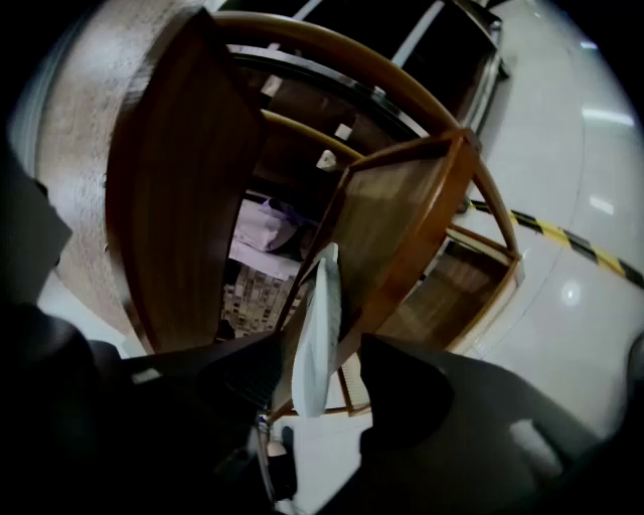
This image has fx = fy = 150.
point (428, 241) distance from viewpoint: 9.5 centimetres
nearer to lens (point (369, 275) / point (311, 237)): point (369, 275)
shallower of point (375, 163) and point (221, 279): point (375, 163)
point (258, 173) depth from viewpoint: 36.9 centimetres
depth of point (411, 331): 48.9 centimetres
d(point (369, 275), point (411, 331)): 51.4 centimetres
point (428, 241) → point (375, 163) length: 17.7 centimetres
